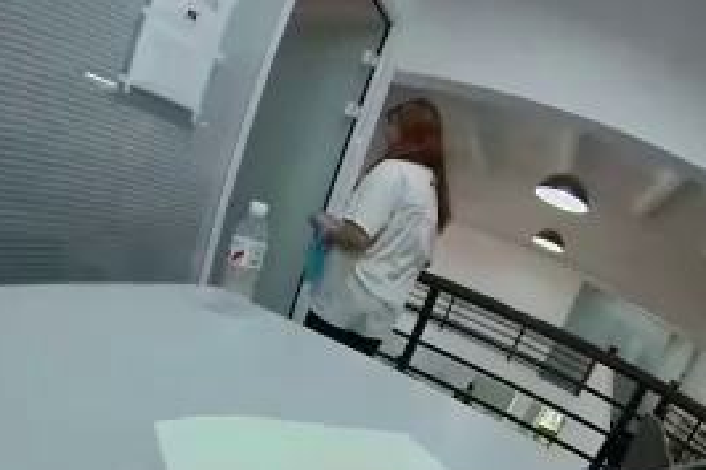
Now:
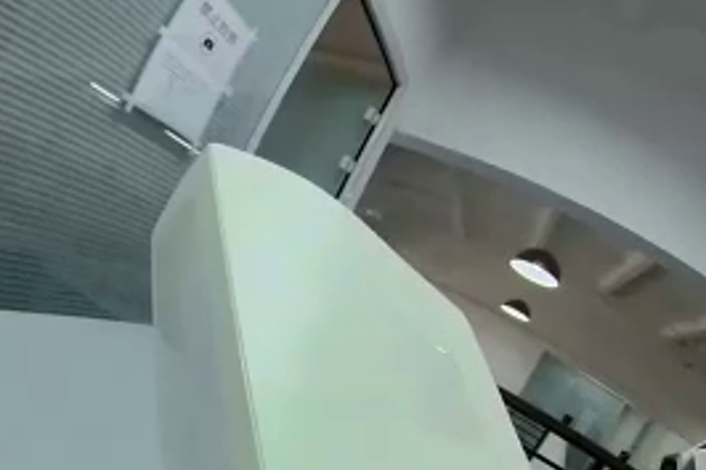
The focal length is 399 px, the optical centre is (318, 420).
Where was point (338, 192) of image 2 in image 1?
[347, 140]
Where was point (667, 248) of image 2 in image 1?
[697, 162]
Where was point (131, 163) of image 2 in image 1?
[138, 140]
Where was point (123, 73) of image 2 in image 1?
[115, 57]
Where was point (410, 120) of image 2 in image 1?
[410, 58]
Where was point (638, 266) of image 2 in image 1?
[670, 185]
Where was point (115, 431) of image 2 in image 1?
[150, 365]
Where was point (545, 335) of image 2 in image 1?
[582, 265]
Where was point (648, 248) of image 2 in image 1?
[678, 164]
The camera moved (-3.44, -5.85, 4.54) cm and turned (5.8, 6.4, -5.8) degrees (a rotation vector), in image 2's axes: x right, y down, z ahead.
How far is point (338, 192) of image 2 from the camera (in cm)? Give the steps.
In image 1: (347, 140)
Lens distortion: too large to triangulate
Estimated depth ~ 223.5 cm
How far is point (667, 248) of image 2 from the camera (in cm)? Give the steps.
In image 1: (697, 162)
Lens distortion: too large to triangulate
Estimated depth ~ 171.5 cm
